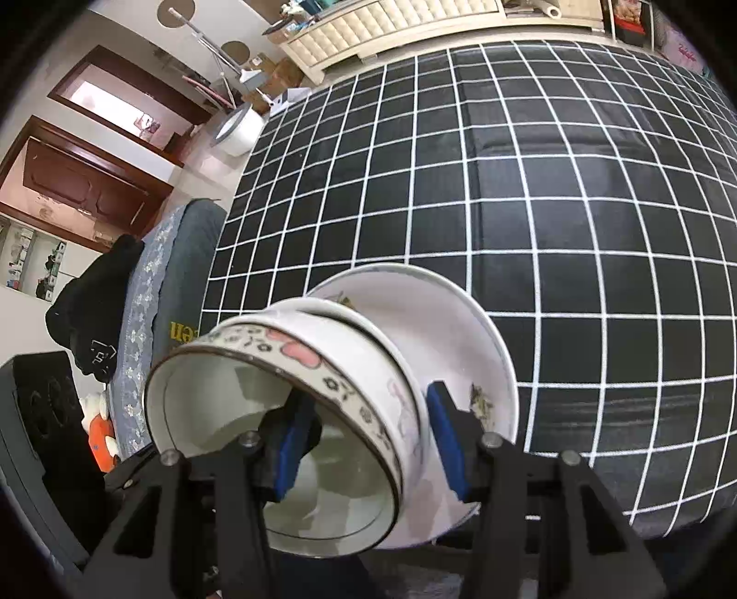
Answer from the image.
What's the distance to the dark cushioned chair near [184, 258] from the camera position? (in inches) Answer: Roughly 20.0 inches from the viewpoint.
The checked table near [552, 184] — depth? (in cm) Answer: 16.8 centimetres, roughly.
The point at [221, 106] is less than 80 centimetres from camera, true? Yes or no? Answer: no
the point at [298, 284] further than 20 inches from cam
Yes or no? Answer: no
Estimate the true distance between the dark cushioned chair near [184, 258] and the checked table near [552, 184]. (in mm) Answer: About 640 millimetres, straight-line.
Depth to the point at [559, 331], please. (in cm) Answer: Maybe 15.0 centimetres.
